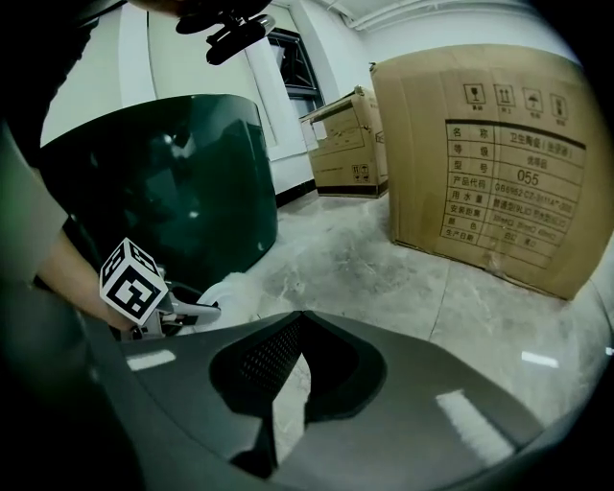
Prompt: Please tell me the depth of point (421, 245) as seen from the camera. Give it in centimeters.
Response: 30.4cm.

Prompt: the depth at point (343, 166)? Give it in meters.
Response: 0.711m.

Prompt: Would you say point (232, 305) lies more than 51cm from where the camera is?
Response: Nope.

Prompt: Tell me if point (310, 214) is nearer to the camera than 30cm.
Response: Nope.

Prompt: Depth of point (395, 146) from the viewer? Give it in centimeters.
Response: 23.0cm.

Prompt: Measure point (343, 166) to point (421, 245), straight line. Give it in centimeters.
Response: 58.9cm.

